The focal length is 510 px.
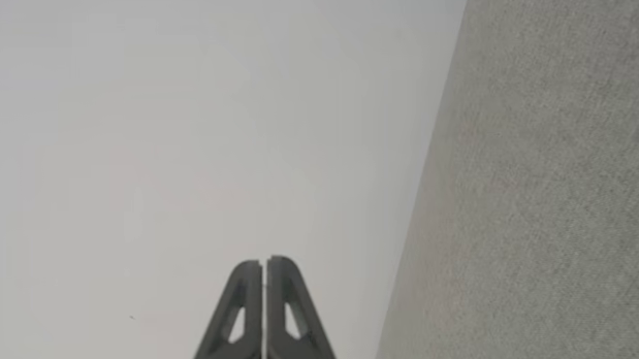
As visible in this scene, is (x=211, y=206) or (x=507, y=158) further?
(x=211, y=206)

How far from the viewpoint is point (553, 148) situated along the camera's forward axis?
0.798 ft

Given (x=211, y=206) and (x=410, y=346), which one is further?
(x=211, y=206)

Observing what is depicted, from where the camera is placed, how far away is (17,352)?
1.889ft

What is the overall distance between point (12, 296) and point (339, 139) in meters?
0.415

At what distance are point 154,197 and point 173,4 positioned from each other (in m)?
0.203

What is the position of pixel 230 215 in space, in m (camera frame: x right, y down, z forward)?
(-0.100, 0.041, 0.564)

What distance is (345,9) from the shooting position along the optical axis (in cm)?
49.9

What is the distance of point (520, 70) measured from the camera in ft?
0.910

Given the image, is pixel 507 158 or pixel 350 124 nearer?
pixel 507 158

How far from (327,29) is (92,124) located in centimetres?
25.5

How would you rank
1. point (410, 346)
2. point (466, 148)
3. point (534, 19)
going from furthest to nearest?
point (410, 346) > point (466, 148) > point (534, 19)

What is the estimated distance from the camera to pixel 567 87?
0.771ft

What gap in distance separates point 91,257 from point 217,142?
7.83 inches

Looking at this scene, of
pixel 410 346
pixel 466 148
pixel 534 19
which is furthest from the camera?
pixel 410 346

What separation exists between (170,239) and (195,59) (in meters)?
0.206

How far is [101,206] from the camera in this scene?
53.2cm

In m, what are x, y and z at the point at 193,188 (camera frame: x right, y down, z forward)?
(-0.137, 0.010, 0.543)

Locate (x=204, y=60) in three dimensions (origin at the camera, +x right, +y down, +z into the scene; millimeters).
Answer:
(-113, -117, 493)

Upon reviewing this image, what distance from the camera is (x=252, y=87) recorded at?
512 millimetres

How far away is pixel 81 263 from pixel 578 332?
0.504m

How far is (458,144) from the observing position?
1.173 feet

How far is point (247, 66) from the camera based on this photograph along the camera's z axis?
502mm
